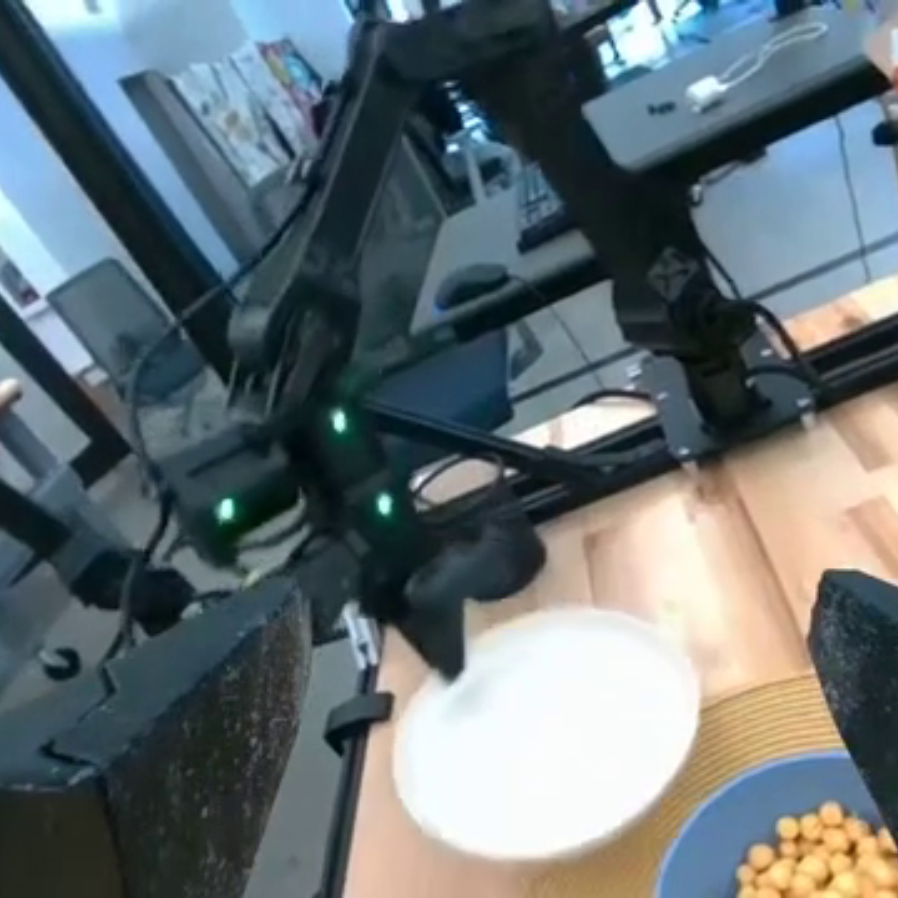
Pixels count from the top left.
Question: So, is the bowl at pixel 804,782 currently right of my fingers? (yes/no)
Answer: yes

Question: For a robot that picked up the bowl at pixel 804,782, which way would it carry it to reach the plate at pixel 542,747, left or right in the frame?
Answer: left

